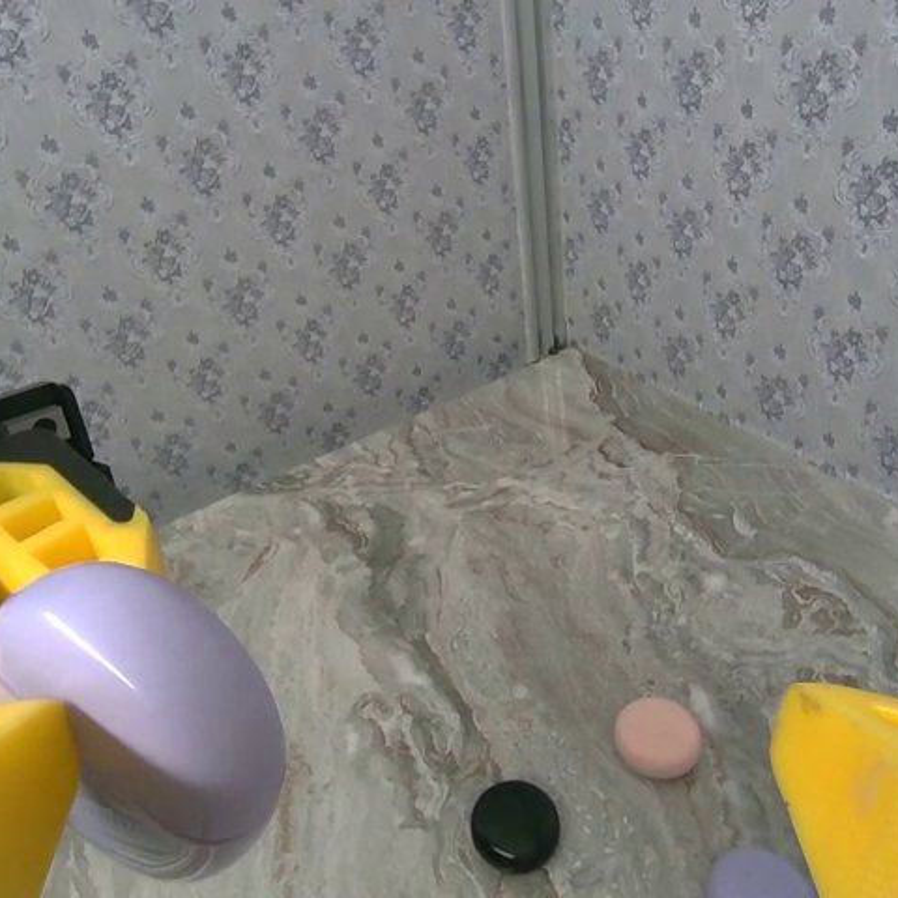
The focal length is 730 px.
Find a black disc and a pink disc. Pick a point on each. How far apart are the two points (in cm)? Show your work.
Black disc: pixel (517, 825), depth ≈ 39.4 cm
Pink disc: pixel (659, 734), depth ≈ 42.6 cm
Gap across the image ≈ 9.5 cm
Depth gap = 42.6 - 39.4 = 3.2 cm
Distance = √(gap across the image² + depth gap²) = √(9.5² + 3.2²) = 10.0 cm
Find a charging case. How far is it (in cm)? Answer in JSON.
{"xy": [143, 721], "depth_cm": 8.9}
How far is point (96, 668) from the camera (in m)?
0.091
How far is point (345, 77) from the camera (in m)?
0.680
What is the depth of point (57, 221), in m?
0.611
